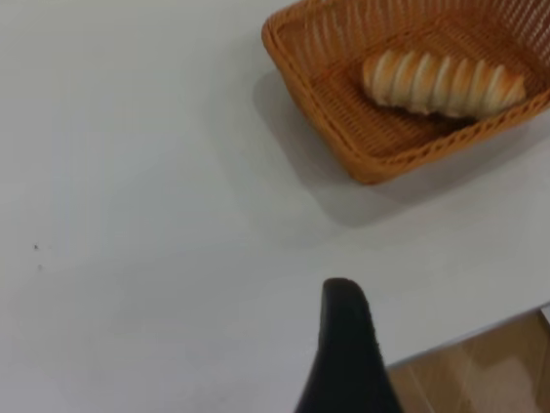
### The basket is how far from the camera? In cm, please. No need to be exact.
It's roughly 66 cm from the lens.

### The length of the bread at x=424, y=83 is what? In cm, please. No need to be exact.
Somewhere around 14 cm.

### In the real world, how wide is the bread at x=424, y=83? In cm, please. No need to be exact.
Approximately 5 cm.

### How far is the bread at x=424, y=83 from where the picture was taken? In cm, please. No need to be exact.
55 cm or so.

